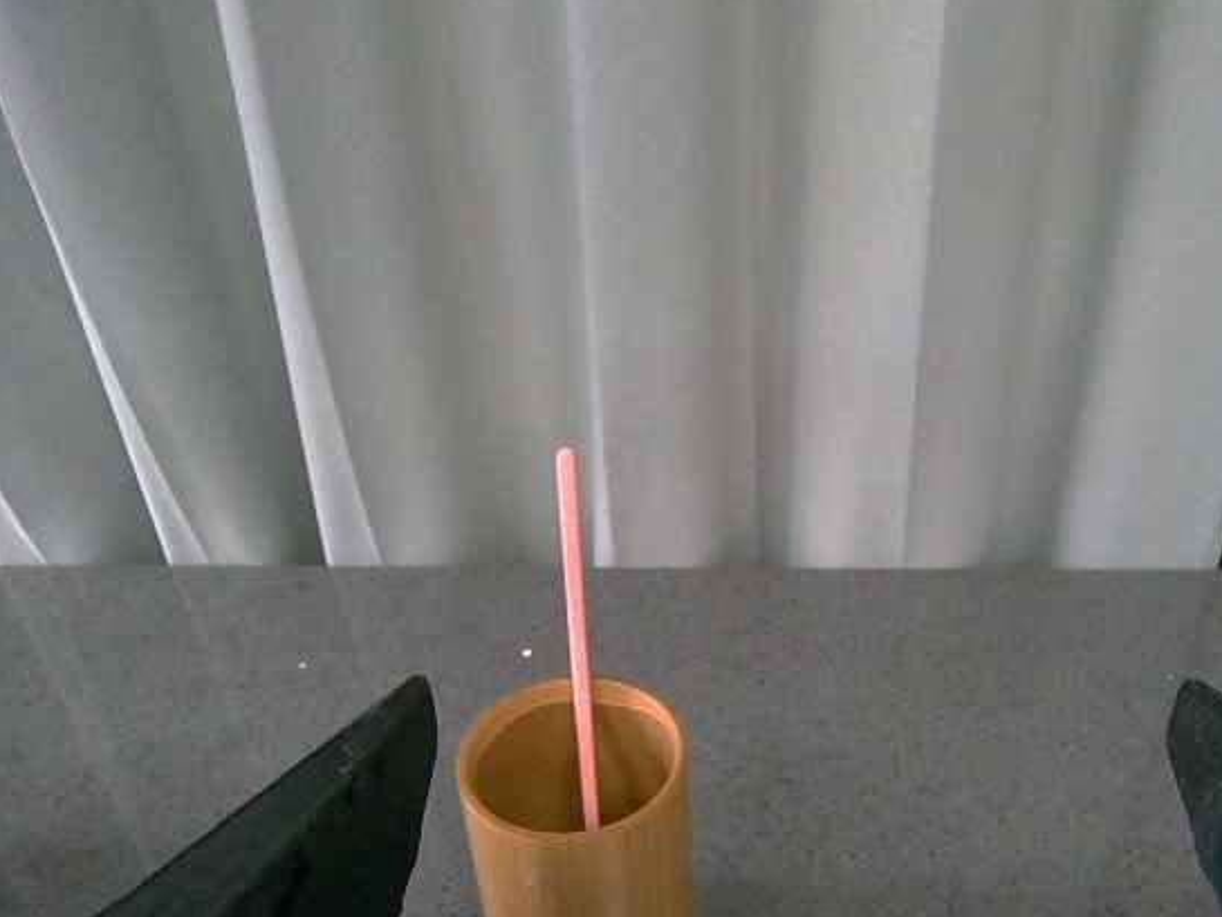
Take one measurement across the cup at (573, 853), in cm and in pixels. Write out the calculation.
True size ≈ 7.5 cm
Edges: (473, 856), (688, 851)
Apparent size = √((688 − 473)² + (856 − 851)²) = 215 px
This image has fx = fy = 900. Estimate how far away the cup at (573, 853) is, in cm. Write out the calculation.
Distance from the camera = focal length × true size / apparent size = 900 × 7.5 / 215 = 31.4 cm
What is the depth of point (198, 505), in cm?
63.7
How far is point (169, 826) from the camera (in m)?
0.453
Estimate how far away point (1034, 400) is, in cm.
60.1
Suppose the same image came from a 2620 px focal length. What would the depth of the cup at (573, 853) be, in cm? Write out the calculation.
Distance from the camera = focal length × true size / apparent size = 2620 × 7.5 / 215 = 91.4 cm
